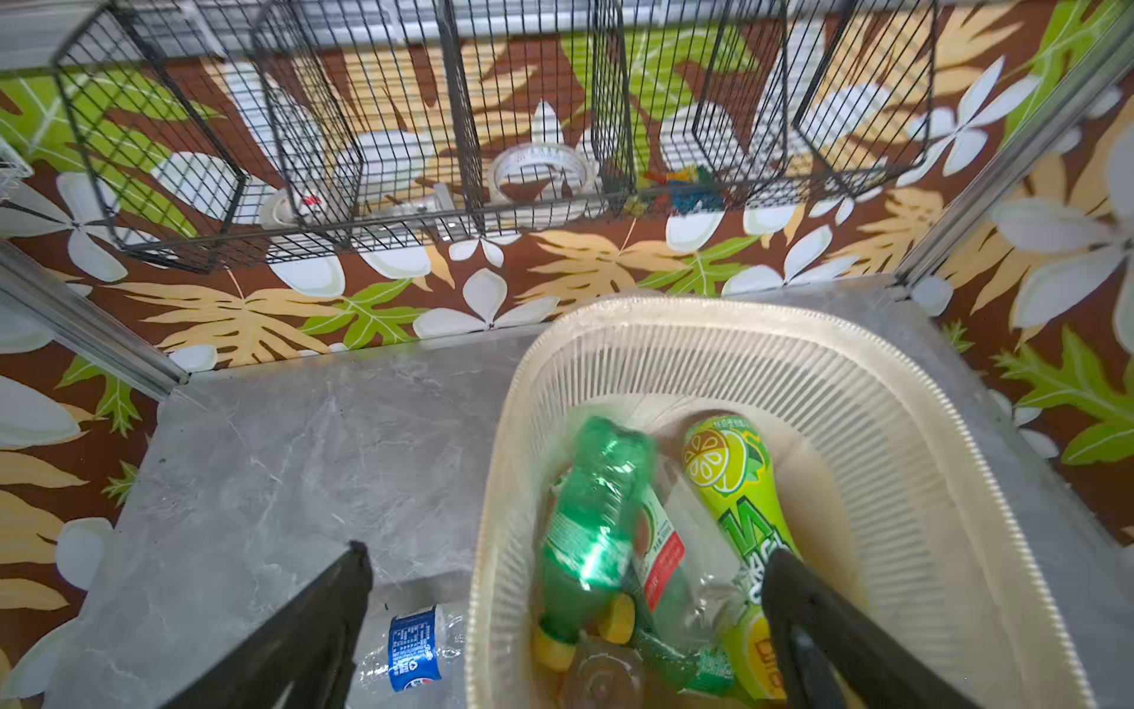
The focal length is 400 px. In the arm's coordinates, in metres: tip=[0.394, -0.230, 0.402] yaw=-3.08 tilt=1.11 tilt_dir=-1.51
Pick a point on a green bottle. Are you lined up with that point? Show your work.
Green bottle: pixel (592, 522)
Spot straight below the gripper: (555, 640)
Error right in the image ≈ 0.026 m
Error up in the image ≈ 0.062 m
Image right, in the arm's axes = (cos(yaw), sin(yaw)) = (cos(-3.08), sin(-3.08)) = (-0.998, -0.062)
Image up, in the arm's axes = (-sin(yaw), cos(yaw)) = (0.062, -0.998)
Move = error right × image right + error up × image up = 0.026 × (-0.998, -0.062) + 0.062 × (0.062, -0.998) = (-0.022, -0.063) m
Target = tip + move = (0.394, -0.230) + (-0.022, -0.063) = (0.372, -0.293) m
Distance to move = √((-0.022)² + (-0.063)²) = 0.067 m
Lined up (within 0.02 m)? 0.067 ≥ 0.02, so no
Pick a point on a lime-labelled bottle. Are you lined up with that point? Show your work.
Lime-labelled bottle: pixel (736, 485)
Spot straight below the gripper: (555, 640)
Error right in the image ≈ 0.130 m
Error up in the image ≈ 0.084 m
Image right, in the arm's axes = (cos(yaw), sin(yaw)) = (cos(-3.08), sin(-3.08)) = (-0.998, -0.062)
Image up, in the arm's axes = (-sin(yaw), cos(yaw)) = (0.062, -0.998)
Move = error right × image right + error up × image up = 0.130 × (-0.998, -0.062) + 0.084 × (0.062, -0.998) = (-0.125, -0.092) m
Target = tip + move = (0.394, -0.230) + (-0.125, -0.092) = (0.269, -0.322) m
Distance to move = √((-0.125)² + (-0.092)²) = 0.155 m
Lined up (within 0.02 m)? 0.155 ≥ 0.02, so no
